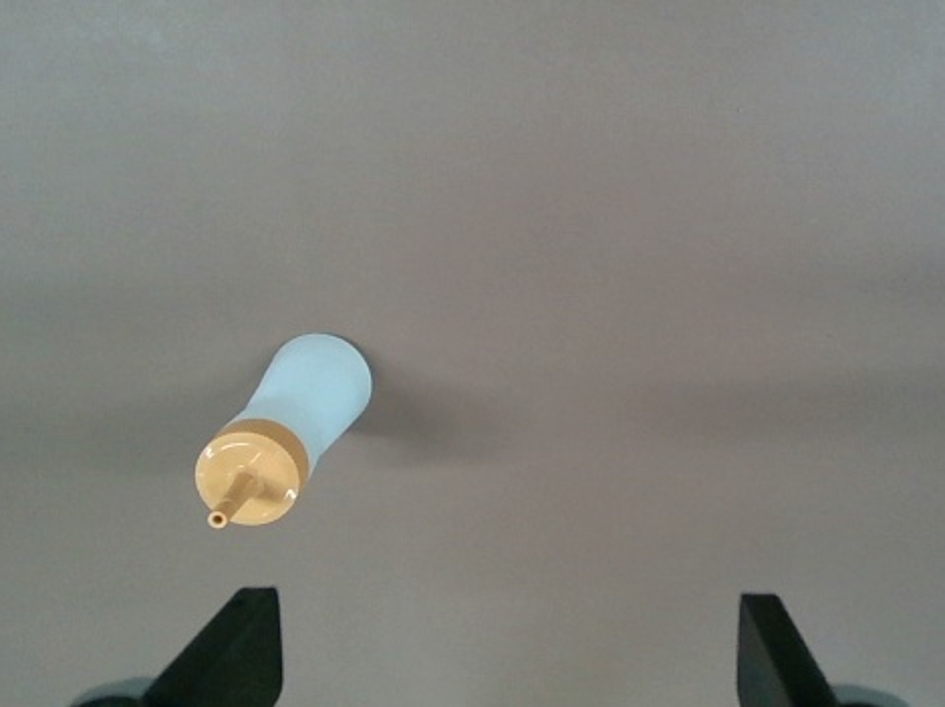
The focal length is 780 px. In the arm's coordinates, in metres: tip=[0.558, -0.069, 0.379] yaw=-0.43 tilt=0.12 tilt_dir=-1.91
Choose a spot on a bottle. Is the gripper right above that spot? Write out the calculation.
Bottle: pixel (254, 468)
Spot straight below the gripper: (539, 283)
Offset right in the image ~ -0.143 m
Offset up in the image ~ -0.063 m
Image right, in the arm's axes = (cos(yaw), sin(yaw)) = (cos(-0.43), sin(-0.43)) = (0.909, -0.417)
Image up, in the arm's axes = (-sin(yaw), cos(yaw)) = (0.417, 0.909)
Move = offset right * image right + offset up * image up = -0.143 * (0.909, -0.417) + (-0.063) * (0.417, 0.909) = (-0.156, 0.002) m
Goal = tip + move = (0.558, -0.069) + (-0.156, 0.002) = (0.402, -0.067) m
Distance to move = sqrt((-0.156)**2 + 0.002**2) = 0.156 m
Lined up (within 0.02 m)? 0.156 >= 0.02, so no
